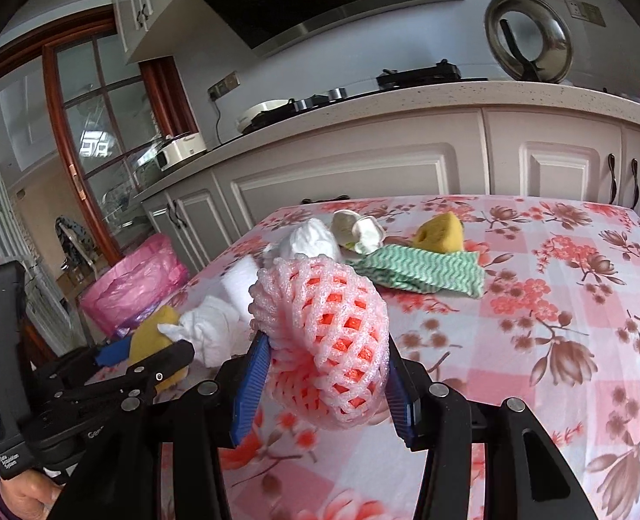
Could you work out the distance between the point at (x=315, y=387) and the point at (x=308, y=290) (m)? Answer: Around 0.038 meters
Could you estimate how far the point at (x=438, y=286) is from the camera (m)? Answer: Around 0.233 meters
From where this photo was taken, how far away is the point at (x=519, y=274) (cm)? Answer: Around 22.4 centimeters
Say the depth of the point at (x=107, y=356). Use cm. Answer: Around 15.6 centimeters
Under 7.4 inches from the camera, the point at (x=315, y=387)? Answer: Yes
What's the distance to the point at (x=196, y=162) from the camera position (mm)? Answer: Around 736 millimeters
